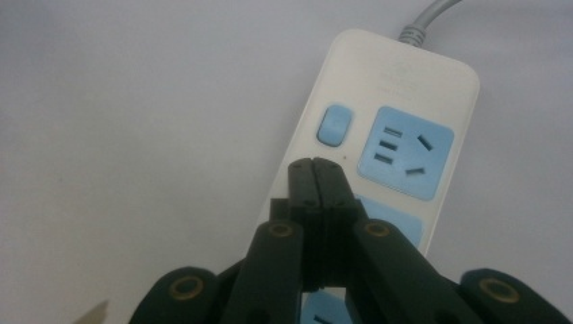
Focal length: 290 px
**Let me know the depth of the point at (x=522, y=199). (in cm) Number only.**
15.1

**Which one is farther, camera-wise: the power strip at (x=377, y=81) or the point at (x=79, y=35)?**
point at (x=79, y=35)

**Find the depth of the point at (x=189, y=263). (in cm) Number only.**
15.5

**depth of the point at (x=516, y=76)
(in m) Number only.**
0.163

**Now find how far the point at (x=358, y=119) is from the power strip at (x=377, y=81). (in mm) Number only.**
21

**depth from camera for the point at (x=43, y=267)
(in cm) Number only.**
15.9

